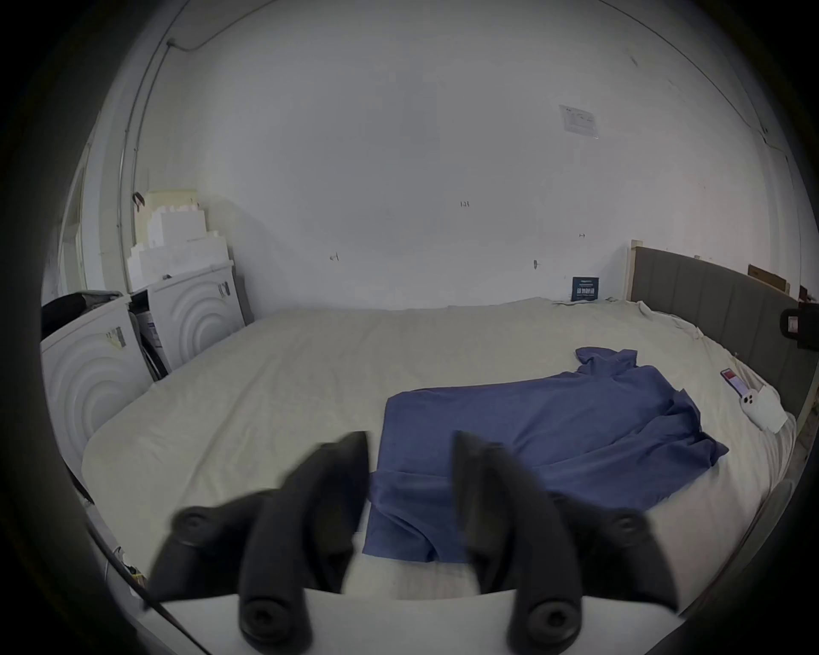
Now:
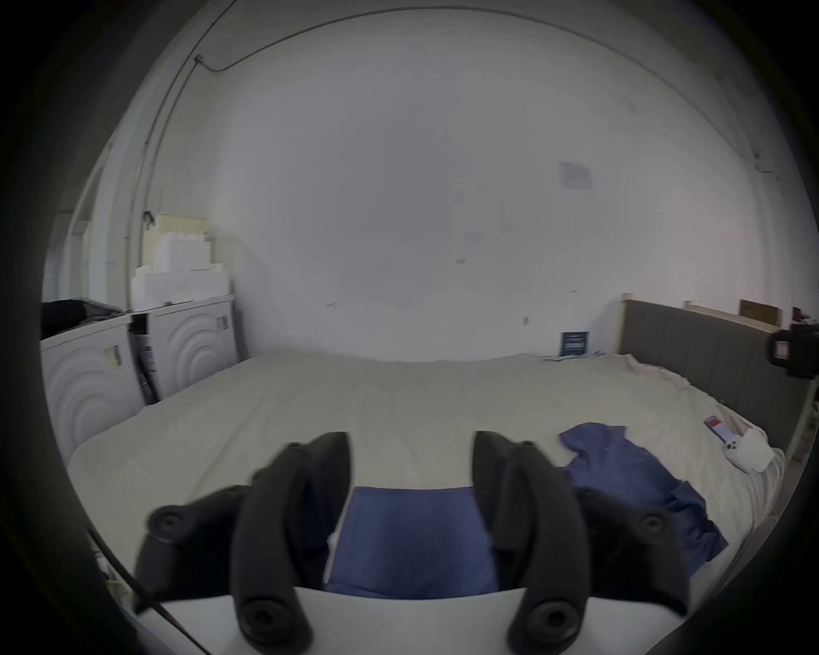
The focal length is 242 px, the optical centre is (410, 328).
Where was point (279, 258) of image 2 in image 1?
[276, 216]
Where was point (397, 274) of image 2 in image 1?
[400, 220]
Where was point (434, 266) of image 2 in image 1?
[438, 209]
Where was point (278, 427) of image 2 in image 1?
[288, 380]
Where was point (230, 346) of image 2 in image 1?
[234, 311]
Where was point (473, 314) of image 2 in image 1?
[481, 257]
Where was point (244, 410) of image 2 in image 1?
[252, 369]
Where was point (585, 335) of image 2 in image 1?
[596, 281]
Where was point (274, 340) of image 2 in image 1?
[278, 300]
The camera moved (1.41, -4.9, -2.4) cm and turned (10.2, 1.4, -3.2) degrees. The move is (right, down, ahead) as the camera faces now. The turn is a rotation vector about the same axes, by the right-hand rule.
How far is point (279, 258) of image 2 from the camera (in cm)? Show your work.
Same point in image 1: (276, 216)
Lens distortion: too large to triangulate
Depth ≈ 116.4 cm
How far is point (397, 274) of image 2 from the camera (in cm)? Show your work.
Same point in image 1: (400, 220)
Lens distortion: small
With the camera's turn undone = (400, 220) rotated by (-10.2, -1.4, 3.2) degrees = (399, 268)
Parallax in y = 268 − 274 = -6 px, too small to triangulate
Depth ≈ 112.5 cm
